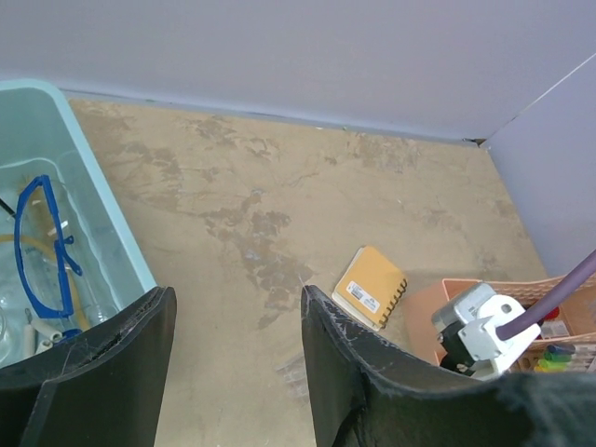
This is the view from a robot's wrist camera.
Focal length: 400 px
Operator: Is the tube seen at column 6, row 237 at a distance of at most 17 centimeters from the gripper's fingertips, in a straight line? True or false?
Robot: false
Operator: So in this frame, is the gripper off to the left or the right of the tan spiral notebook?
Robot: left
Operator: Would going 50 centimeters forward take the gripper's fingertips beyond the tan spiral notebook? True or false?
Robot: true
